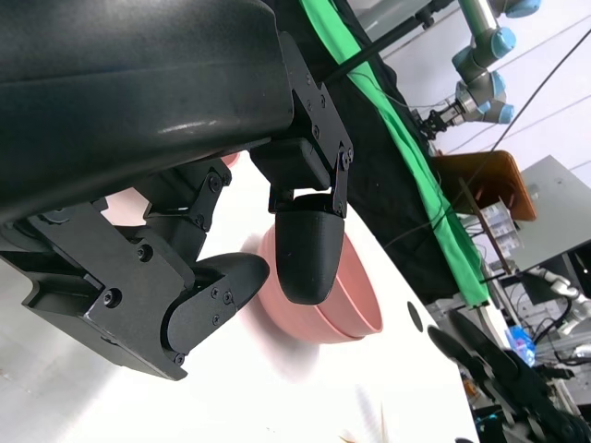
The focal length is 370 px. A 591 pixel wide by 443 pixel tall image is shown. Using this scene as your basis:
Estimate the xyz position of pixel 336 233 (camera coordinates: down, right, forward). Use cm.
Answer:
(0.5, 1.3, 13.6)

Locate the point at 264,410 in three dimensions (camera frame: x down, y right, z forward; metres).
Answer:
(0.124, -0.024, 0.240)

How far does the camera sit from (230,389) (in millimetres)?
224

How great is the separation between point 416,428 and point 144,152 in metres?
0.481

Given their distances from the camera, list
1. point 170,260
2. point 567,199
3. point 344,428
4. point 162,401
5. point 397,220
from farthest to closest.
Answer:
point 567,199, point 397,220, point 344,428, point 162,401, point 170,260

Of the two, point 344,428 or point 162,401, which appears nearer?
point 162,401

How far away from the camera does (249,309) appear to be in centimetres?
27.7

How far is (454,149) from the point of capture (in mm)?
1936

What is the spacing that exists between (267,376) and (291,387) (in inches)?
1.10

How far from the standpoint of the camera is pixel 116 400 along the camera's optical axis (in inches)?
6.55

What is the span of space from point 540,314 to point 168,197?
12.358ft

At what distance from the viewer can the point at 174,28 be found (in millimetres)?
67

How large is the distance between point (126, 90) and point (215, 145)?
0.071 ft

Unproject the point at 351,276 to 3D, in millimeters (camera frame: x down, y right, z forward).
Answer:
(49, 45, 328)

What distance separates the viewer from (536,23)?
1.625 meters

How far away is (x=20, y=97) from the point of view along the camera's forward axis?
0.169 feet

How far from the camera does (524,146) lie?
6.631 feet

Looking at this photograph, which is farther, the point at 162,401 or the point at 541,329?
the point at 541,329

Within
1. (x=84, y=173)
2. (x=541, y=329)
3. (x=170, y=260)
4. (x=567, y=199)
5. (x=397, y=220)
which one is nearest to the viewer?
(x=84, y=173)

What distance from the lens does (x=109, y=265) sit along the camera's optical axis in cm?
7.8

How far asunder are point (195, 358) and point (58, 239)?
6.50 inches

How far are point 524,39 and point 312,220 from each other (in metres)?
2.019

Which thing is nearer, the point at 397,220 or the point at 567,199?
the point at 397,220
